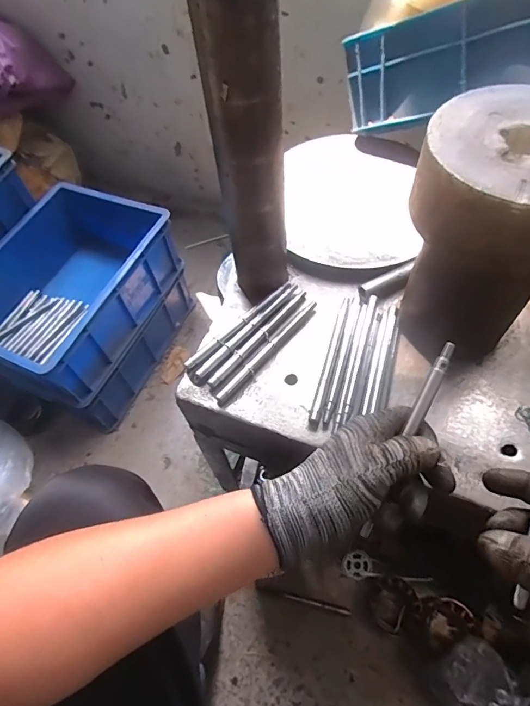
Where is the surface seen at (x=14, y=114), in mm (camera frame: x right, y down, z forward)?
(-572, -544, 985)

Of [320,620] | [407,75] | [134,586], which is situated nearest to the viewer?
[134,586]

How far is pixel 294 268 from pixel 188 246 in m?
0.685

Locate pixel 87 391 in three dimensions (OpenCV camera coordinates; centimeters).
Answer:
(-33.1, 7.3, 80.7)

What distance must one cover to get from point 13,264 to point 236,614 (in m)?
0.794

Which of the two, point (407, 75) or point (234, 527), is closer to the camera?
point (234, 527)

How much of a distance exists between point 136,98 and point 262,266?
846 mm

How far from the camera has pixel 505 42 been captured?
0.504 m

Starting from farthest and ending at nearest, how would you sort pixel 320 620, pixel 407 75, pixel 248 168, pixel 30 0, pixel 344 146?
pixel 30 0 → pixel 320 620 → pixel 344 146 → pixel 407 75 → pixel 248 168

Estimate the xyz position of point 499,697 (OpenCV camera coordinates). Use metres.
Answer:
(0.334, 0.491, 0.616)

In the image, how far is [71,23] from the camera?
0.964m

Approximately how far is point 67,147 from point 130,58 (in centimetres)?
29.4

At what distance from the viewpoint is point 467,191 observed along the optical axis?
30.5cm

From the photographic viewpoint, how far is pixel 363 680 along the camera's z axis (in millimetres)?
687

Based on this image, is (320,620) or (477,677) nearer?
(477,677)

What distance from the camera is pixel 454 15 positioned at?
513mm

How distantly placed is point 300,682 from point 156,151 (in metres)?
1.240

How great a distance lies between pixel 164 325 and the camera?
1004 mm

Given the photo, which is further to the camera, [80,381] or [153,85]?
[153,85]

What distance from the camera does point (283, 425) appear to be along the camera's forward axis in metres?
0.450

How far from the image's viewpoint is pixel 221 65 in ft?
1.029

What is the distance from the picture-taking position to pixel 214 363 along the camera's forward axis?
48.2cm

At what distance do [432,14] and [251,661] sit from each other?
958 millimetres
